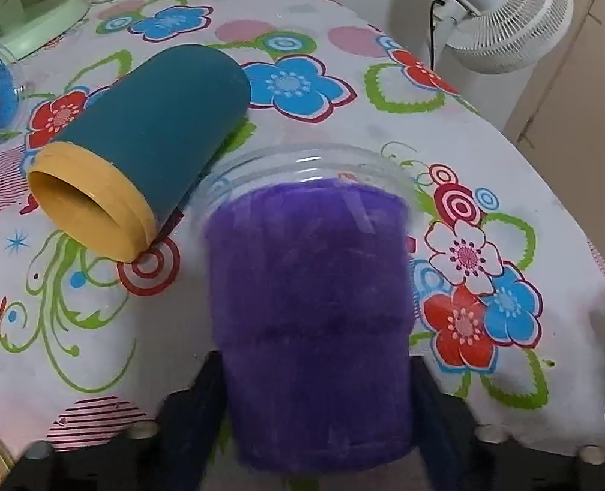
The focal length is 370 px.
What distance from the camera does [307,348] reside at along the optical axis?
0.088 meters

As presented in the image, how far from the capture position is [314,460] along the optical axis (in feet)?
0.271

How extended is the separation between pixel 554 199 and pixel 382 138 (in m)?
0.120

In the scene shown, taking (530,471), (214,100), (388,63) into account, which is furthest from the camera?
(388,63)

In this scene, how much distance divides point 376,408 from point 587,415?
0.130 metres

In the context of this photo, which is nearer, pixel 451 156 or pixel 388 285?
pixel 388 285

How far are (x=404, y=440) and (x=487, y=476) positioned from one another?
0.100 ft

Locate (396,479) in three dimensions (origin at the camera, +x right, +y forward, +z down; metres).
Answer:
(0.034, 0.113, 0.086)

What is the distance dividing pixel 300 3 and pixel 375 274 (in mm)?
353

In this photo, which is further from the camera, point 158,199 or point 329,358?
point 158,199

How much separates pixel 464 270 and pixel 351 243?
0.319 feet

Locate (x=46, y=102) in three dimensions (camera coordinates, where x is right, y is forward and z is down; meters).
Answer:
(-0.203, 0.225, -0.116)

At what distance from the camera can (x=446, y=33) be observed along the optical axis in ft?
1.821

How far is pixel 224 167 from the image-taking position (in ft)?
0.616

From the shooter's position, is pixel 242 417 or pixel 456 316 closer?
pixel 242 417

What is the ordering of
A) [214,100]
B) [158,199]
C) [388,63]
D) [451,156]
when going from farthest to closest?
[388,63] > [451,156] > [214,100] > [158,199]

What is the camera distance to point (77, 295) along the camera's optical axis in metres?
0.145

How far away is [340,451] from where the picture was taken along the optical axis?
8.3cm

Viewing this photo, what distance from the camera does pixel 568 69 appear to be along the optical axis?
2.596 ft

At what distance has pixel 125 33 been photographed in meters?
0.286

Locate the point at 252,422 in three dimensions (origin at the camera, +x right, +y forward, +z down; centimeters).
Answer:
(-1.4, 9.0, 4.7)

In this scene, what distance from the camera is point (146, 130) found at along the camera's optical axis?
0.132m

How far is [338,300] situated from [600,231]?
1.157 metres
